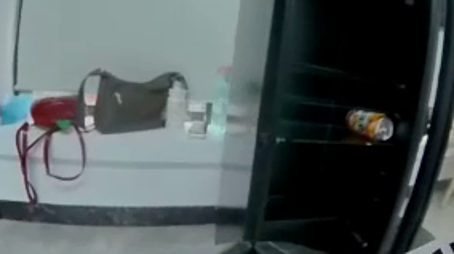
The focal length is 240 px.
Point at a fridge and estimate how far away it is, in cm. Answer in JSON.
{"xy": [358, 2], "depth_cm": 62.1}
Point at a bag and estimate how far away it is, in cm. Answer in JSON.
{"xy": [128, 107], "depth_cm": 83.1}
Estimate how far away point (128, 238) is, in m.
0.804
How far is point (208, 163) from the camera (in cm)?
94.1
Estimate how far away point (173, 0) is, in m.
0.939
